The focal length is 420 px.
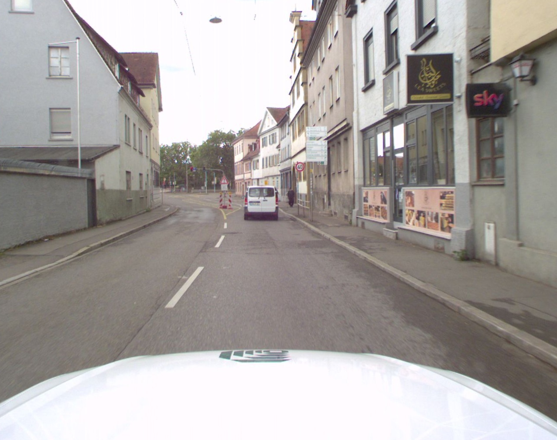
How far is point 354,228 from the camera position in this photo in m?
16.2

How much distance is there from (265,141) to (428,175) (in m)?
54.0

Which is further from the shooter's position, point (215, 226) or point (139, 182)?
point (139, 182)

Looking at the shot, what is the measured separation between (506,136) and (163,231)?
1341cm

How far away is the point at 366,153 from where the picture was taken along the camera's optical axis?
1657cm

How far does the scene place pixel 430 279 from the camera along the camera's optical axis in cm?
712

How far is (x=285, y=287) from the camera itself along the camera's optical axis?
6996 millimetres

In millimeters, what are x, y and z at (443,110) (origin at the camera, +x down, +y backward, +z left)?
(-2470, -9735, -3700)

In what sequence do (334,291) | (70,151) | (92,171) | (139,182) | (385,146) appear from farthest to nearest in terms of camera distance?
(139,182)
(70,151)
(92,171)
(385,146)
(334,291)

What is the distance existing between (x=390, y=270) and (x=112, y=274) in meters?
5.36

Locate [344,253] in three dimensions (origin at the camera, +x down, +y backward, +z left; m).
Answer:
(0.82, -10.97, -1.63)

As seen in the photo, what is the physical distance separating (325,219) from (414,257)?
1254cm

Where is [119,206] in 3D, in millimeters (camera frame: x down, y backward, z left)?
(-679, -21587, 8415)

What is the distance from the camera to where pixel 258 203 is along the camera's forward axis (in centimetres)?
2203

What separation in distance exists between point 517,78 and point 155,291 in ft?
21.4

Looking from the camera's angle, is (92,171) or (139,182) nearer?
(92,171)

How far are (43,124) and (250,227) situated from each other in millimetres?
12333

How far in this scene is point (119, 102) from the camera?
856 inches

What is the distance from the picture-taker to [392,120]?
1318 cm

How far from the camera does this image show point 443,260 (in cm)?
877

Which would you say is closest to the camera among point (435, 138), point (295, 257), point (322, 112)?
point (295, 257)

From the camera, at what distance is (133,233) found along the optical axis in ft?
55.8
